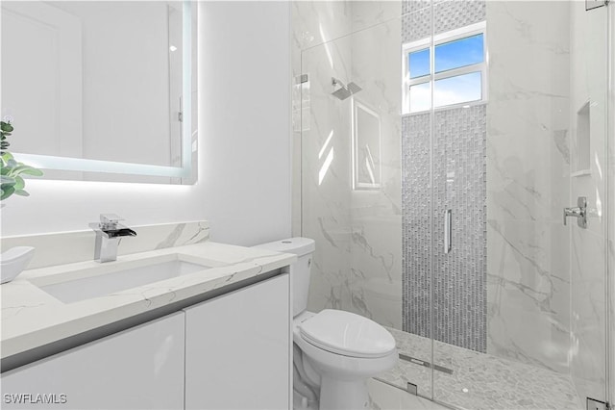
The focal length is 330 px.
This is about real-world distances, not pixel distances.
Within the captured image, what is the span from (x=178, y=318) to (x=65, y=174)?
0.64 metres

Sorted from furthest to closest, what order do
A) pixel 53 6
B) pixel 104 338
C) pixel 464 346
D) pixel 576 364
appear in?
pixel 464 346, pixel 576 364, pixel 53 6, pixel 104 338

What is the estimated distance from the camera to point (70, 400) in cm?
55

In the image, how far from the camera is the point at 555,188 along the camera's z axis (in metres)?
1.73

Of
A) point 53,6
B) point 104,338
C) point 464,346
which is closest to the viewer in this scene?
point 104,338

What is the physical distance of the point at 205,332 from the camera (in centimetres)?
78

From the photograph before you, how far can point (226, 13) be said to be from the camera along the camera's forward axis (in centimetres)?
154

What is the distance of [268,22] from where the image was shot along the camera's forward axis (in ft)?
5.90

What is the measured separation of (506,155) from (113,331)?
2012mm

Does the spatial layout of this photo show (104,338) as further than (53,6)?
No

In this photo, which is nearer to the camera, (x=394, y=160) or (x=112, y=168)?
(x=112, y=168)

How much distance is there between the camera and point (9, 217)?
903 mm

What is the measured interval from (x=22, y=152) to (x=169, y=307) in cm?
66

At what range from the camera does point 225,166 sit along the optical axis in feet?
5.01

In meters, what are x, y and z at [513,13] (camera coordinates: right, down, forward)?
(1.19, -1.10, 1.90)

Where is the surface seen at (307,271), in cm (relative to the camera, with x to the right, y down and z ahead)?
(0, 34, 166)

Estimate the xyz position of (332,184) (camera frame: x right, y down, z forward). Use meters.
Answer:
(0.16, -0.13, 2.09)

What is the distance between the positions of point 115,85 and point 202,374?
0.98 m

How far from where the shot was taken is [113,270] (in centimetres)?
98

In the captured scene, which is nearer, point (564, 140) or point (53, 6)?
point (53, 6)

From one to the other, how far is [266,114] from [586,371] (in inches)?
76.5

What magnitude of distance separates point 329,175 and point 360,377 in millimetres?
1170

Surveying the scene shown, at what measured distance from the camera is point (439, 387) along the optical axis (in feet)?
5.58
